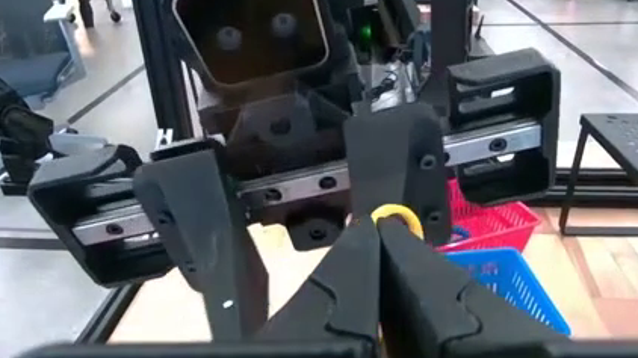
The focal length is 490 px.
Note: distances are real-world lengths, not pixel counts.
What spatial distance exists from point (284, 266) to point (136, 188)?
1.357ft

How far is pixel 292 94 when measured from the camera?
17.1 cm

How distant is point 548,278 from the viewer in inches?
20.41

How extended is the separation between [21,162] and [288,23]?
0.683 meters

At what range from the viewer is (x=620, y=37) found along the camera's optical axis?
13.021ft

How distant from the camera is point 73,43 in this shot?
255.3 cm

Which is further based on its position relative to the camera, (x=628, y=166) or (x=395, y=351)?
(x=628, y=166)

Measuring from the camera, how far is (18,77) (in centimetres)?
229.2

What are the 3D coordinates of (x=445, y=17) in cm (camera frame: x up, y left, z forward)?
(17.5, -13.6, 51.8)

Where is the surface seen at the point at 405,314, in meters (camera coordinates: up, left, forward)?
(-0.022, -0.014, 0.079)

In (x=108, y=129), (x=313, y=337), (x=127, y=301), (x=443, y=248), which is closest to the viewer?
(x=313, y=337)

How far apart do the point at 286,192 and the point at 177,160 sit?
4.0 cm

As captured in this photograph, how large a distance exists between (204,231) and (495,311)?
0.104m

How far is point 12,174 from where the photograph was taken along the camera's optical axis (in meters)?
0.712

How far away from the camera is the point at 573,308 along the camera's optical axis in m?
0.479

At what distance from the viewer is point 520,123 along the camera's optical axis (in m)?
0.169

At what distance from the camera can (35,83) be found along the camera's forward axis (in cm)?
227.4

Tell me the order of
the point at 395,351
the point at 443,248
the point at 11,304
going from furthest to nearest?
the point at 11,304 → the point at 443,248 → the point at 395,351

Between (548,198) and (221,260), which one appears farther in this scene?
(548,198)

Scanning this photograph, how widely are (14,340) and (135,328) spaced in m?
1.393

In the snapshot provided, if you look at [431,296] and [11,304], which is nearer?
[431,296]

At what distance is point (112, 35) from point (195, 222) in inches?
210.39

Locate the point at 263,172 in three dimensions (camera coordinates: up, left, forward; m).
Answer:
(0.002, 0.020, 0.181)
